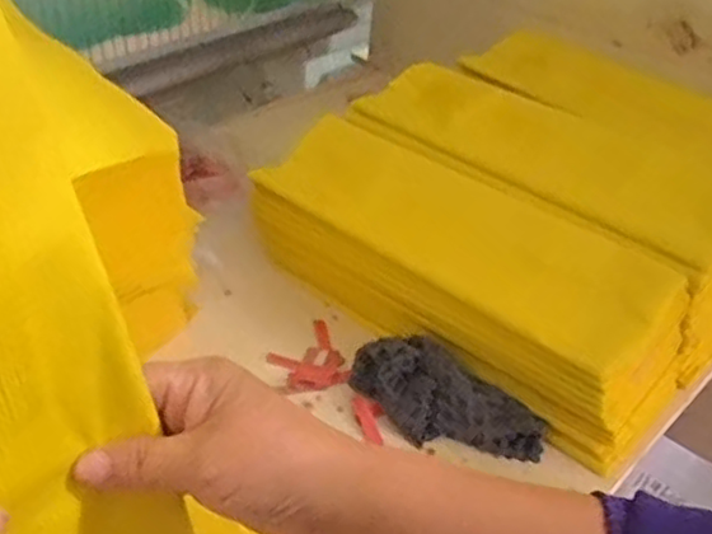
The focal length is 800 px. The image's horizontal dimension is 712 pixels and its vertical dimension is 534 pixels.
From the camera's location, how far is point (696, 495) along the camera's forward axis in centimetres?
96.1

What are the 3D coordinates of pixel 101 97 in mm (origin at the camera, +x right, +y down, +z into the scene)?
(-189, -126, 595)

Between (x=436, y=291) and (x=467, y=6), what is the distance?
0.581 meters

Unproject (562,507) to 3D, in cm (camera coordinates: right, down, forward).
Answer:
(8.6, 10.0, 32.9)

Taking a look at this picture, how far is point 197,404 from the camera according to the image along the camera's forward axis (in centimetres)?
33.7

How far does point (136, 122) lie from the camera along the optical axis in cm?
59.4

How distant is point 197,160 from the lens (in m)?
0.907

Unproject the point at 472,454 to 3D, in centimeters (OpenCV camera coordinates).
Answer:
(8.9, 14.4, 61.1)

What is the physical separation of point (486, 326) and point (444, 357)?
0.160 ft

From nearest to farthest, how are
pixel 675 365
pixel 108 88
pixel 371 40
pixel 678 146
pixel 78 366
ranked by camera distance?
1. pixel 78 366
2. pixel 108 88
3. pixel 675 365
4. pixel 678 146
5. pixel 371 40

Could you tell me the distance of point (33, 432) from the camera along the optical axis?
293 millimetres

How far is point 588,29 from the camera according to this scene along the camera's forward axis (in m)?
0.959

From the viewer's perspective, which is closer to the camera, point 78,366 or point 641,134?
point 78,366

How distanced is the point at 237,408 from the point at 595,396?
0.319m

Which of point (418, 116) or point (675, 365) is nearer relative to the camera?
point (675, 365)

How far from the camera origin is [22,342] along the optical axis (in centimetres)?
27.1

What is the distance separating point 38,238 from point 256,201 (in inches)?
19.05

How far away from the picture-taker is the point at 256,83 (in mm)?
1196

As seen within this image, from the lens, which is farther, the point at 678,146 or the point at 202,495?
the point at 678,146

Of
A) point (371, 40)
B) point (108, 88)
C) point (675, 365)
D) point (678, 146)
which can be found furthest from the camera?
point (371, 40)

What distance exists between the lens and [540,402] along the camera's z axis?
2.023 ft

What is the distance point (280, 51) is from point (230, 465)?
0.972 meters

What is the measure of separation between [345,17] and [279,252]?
567mm
